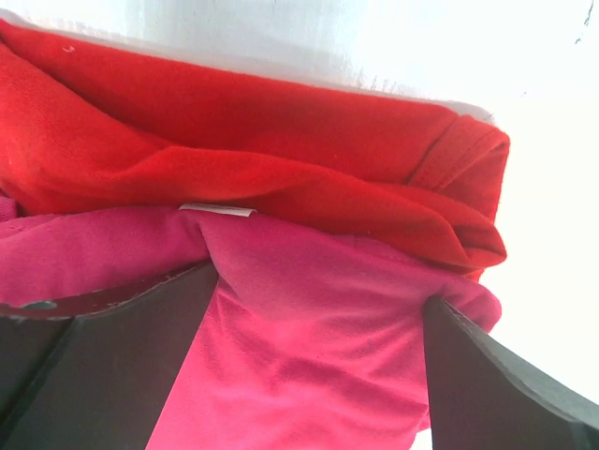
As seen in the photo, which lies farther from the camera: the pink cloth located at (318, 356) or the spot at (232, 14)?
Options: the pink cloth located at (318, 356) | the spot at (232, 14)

the pink cloth located at (318, 356)

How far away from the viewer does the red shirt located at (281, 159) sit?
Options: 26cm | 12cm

12cm

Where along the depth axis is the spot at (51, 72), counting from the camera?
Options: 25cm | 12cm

12cm

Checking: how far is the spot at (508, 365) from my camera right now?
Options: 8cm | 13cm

8cm

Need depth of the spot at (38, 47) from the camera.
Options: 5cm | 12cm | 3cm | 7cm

12cm

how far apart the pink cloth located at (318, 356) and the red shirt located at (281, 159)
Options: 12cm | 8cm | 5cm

8cm

